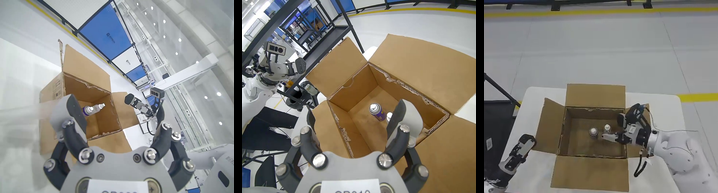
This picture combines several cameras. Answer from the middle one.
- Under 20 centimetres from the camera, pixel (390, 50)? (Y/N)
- N
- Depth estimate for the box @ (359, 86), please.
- around 41.5 centimetres
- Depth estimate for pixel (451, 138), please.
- around 14.5 centimetres
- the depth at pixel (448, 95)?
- around 17.1 centimetres
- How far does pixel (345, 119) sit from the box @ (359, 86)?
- around 15.9 centimetres
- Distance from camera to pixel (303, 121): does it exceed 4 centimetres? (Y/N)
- Y
